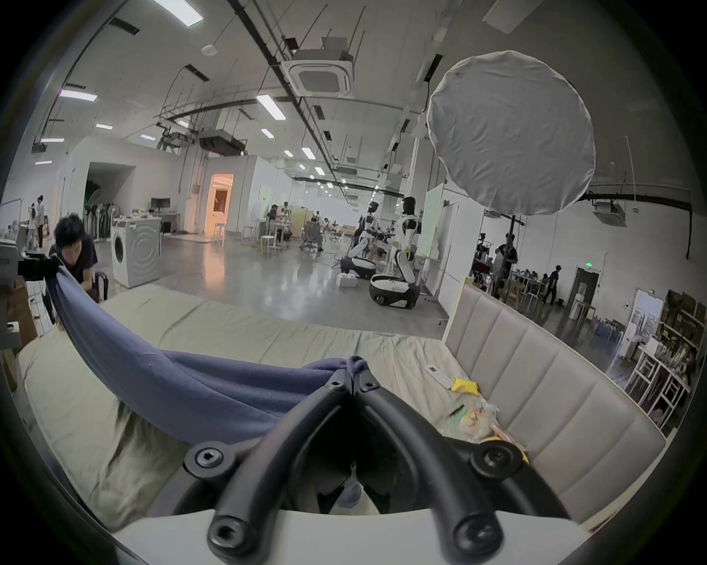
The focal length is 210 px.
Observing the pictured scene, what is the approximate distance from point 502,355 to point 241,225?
7.42m

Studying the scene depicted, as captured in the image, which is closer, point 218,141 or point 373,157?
point 218,141

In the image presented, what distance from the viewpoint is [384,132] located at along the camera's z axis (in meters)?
5.81

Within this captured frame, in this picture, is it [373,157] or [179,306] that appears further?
[373,157]

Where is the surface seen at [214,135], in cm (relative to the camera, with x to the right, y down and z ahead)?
(-421.0, -445.6, 435.5)

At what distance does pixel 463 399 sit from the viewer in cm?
63.5

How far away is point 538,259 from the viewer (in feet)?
16.14

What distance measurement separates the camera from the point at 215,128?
471.1 cm

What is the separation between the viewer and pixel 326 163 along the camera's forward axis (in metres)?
6.72

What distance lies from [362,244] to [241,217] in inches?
183.58

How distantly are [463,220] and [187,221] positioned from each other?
797.7 centimetres

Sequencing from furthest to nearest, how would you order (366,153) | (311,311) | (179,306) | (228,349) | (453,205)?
(366,153) > (453,205) > (311,311) > (179,306) > (228,349)

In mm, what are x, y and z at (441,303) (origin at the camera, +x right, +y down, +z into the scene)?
(1421, 337, 3188)

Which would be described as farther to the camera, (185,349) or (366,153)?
(366,153)

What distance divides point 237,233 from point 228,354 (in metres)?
6.86

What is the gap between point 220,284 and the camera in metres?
2.62

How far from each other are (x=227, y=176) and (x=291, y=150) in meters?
2.53

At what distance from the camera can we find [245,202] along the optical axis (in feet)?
19.84

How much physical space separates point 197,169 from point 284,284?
20.706 ft

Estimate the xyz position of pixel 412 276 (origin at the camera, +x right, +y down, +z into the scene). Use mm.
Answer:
(847, -87, 2919)

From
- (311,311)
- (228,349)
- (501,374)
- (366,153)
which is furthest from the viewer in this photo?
(366,153)

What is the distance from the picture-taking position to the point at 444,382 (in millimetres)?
728

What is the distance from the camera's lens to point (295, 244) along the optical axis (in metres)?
6.55
